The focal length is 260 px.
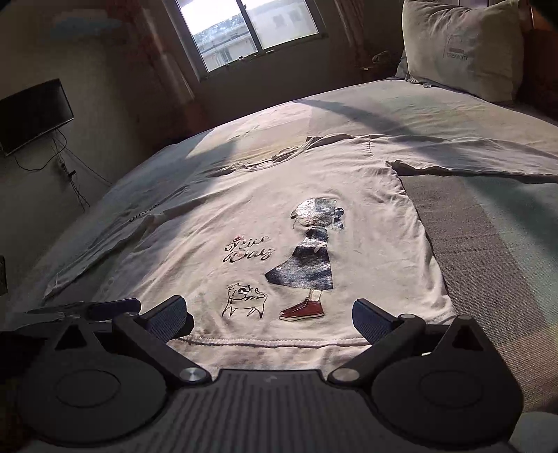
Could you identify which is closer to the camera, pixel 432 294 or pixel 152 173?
pixel 432 294

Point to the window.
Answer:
[251, 31]

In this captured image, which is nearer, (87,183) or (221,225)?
(221,225)

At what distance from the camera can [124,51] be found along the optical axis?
2017 millimetres

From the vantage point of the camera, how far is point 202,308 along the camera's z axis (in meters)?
0.262

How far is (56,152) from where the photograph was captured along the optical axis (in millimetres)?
1431

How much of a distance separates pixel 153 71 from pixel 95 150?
3.775 ft

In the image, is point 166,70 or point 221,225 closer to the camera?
point 221,225

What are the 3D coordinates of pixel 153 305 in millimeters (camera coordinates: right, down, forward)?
(-147, 84, 301)

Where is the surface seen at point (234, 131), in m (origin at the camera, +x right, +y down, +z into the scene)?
(-0.150, -0.462, 1.047)

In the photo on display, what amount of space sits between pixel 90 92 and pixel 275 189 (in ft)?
8.207

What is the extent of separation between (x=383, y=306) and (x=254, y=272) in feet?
0.473

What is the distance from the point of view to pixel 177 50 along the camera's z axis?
211.2 centimetres

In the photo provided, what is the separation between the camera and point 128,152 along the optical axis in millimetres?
2227

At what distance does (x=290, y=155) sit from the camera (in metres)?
0.541

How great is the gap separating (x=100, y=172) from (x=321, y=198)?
2225 millimetres

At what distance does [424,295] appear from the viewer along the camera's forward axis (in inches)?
7.09

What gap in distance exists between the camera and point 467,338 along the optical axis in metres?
0.067
